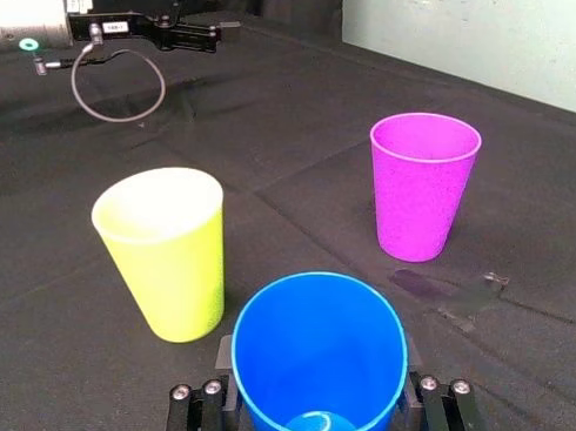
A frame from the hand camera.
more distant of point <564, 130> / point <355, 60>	point <355, 60>
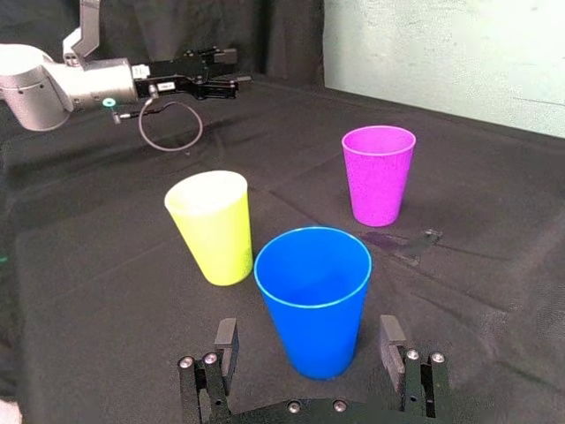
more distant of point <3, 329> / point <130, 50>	point <130, 50>
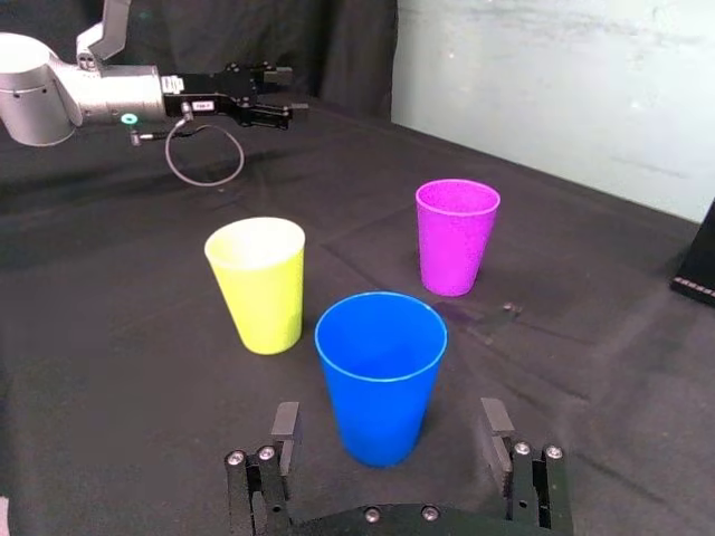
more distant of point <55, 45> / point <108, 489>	point <55, 45>
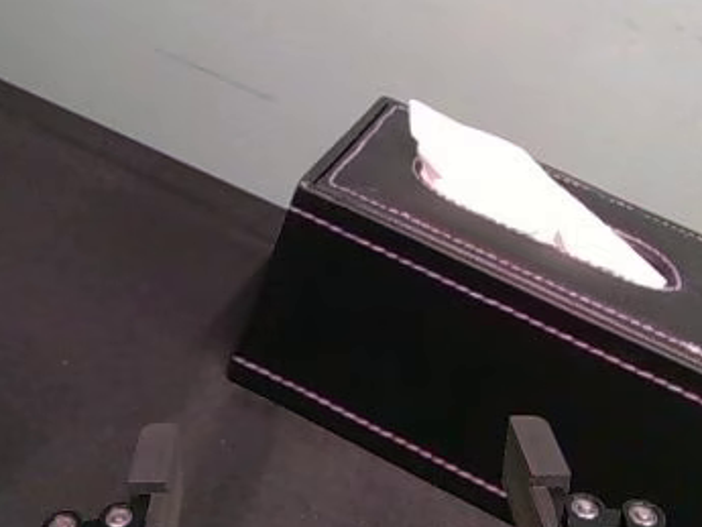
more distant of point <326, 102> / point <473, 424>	point <326, 102>
